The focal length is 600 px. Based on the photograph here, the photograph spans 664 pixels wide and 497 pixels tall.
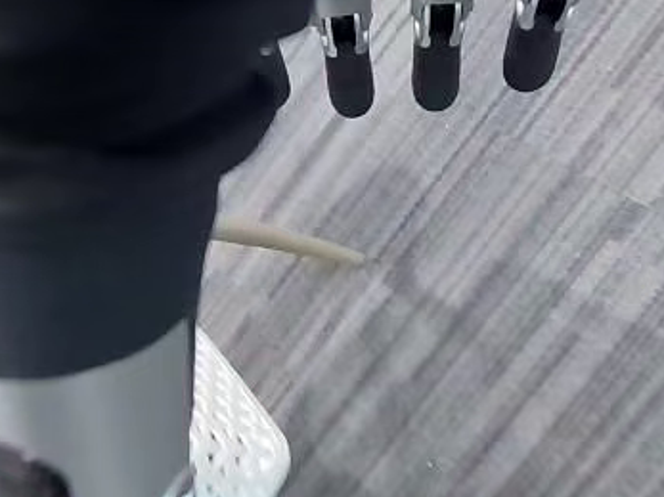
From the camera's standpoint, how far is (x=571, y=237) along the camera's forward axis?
2.263 ft

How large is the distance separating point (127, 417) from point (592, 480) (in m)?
0.644

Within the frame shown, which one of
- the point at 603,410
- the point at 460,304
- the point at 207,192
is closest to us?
the point at 207,192

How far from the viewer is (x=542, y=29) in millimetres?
157

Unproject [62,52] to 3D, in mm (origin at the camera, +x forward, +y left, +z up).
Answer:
(48, 22, 16)

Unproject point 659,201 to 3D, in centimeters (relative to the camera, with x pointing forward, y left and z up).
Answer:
(65.2, -35.5, 5.2)

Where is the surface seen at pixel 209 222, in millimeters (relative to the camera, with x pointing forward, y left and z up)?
(70, 14, 3)

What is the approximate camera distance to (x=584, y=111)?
71.9cm

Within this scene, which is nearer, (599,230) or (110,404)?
(110,404)

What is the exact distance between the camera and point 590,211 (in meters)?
0.687

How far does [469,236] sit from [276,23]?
71.3 cm

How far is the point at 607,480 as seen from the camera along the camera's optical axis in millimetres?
611

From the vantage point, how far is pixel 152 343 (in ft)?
0.239

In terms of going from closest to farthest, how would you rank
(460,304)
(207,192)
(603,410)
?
(207,192) < (603,410) < (460,304)

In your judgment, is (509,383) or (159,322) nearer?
(159,322)

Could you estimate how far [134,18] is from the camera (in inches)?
1.94

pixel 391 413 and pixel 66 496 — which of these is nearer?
pixel 66 496

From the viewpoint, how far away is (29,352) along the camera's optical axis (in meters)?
0.066

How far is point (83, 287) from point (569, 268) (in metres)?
0.686

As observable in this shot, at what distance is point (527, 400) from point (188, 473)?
0.634 meters

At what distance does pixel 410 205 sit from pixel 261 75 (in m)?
0.752

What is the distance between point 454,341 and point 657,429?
0.221 metres

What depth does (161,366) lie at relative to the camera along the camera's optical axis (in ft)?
0.249
